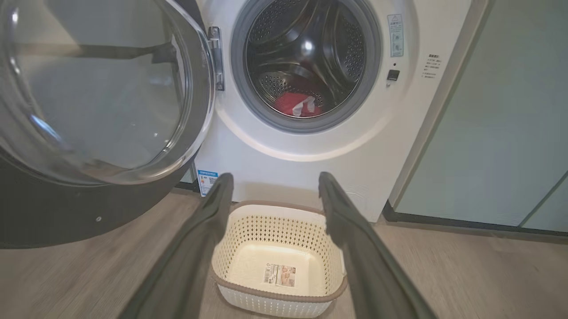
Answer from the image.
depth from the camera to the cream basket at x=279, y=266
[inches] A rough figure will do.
23 in
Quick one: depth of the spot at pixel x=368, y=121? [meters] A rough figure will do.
0.54 m
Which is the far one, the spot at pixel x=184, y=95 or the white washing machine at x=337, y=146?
the white washing machine at x=337, y=146
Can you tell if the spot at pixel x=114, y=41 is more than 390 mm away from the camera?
no
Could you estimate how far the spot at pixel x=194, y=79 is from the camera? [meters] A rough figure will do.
0.41 m
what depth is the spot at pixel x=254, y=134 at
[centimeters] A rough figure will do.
61 cm
